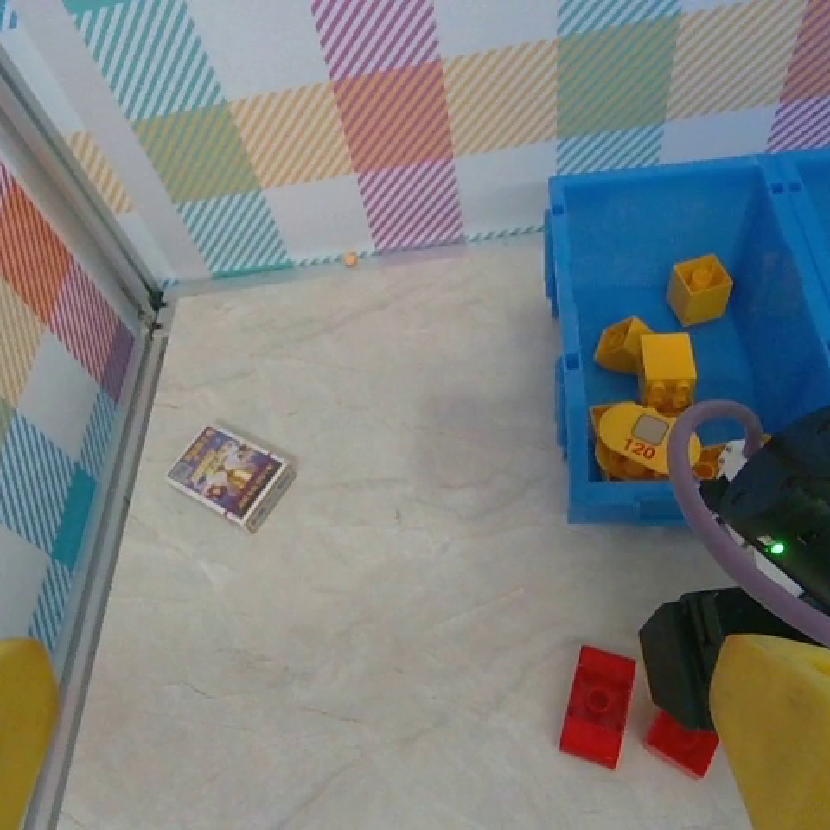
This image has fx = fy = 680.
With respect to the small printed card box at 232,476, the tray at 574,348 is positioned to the right in the frame.
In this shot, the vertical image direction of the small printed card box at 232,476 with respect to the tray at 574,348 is down.
